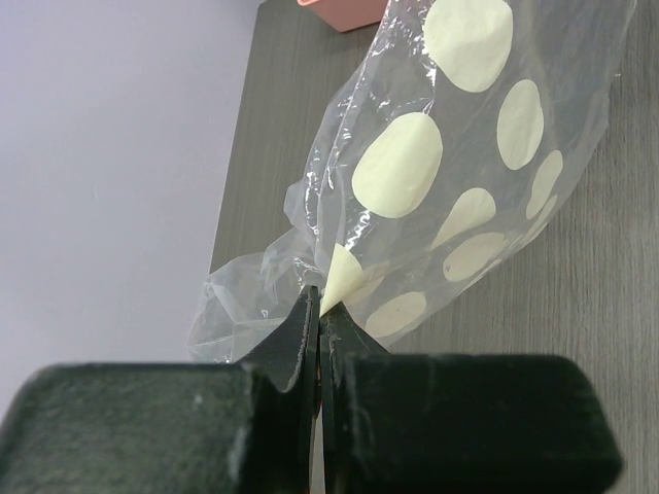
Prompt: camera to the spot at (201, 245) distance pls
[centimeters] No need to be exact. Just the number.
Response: 72

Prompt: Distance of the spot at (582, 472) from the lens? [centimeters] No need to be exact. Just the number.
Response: 3

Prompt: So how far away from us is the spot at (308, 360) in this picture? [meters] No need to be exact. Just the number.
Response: 0.08

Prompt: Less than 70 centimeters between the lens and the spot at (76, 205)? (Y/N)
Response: Y.

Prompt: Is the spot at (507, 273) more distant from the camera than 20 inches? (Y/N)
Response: N.

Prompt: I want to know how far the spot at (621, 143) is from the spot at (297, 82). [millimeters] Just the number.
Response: 495

